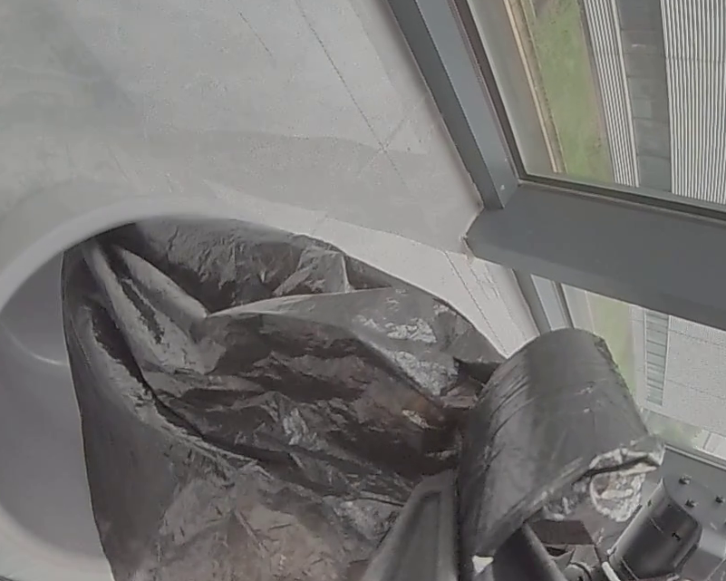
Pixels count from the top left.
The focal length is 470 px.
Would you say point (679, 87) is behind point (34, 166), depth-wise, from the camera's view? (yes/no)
Yes.
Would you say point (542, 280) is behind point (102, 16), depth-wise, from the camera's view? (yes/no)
Yes.
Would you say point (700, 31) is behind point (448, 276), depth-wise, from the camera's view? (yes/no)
No.
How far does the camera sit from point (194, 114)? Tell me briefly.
Maybe 443 mm.
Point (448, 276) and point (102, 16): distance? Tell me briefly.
Around 649 mm, point to point.
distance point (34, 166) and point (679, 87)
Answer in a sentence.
It comes to 690 mm.
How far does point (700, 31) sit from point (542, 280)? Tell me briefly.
Roughly 684 mm.
